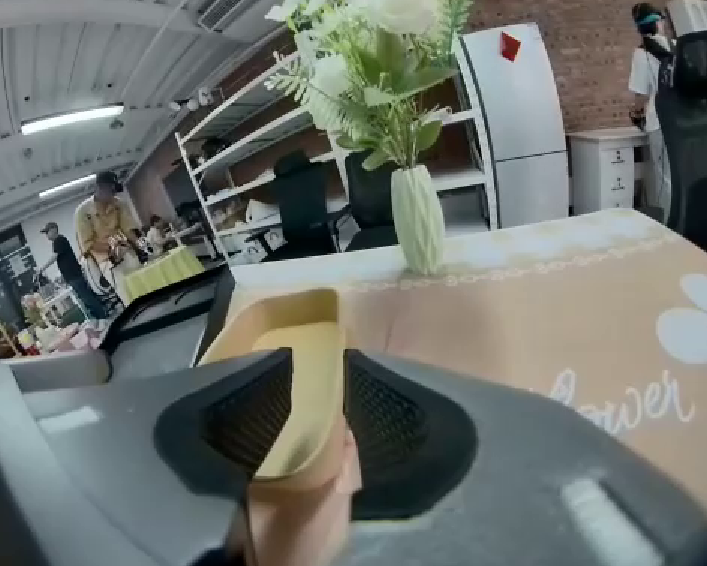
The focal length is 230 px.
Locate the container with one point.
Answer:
[292,342]

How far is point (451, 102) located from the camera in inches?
59.71

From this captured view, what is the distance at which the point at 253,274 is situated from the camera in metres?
0.414

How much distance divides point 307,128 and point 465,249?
2.427 m

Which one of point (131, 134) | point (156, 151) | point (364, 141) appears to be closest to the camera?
point (364, 141)

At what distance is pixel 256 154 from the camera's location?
93.23 inches

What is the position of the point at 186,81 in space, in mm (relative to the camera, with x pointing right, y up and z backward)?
(-2366, 2852, -1901)

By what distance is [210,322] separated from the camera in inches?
9.56

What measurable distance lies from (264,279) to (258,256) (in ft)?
5.769

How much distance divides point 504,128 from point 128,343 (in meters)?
1.907

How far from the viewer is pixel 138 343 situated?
0.268 m

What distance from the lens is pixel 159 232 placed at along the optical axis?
115.06 inches

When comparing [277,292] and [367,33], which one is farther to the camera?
[277,292]

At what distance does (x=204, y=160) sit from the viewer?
2004 millimetres

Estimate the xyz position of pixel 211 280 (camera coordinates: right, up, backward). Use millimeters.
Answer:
(-264, -3, -377)

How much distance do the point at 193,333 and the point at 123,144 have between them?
214.83 inches

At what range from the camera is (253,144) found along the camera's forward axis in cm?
191.7

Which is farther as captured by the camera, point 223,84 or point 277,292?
point 223,84
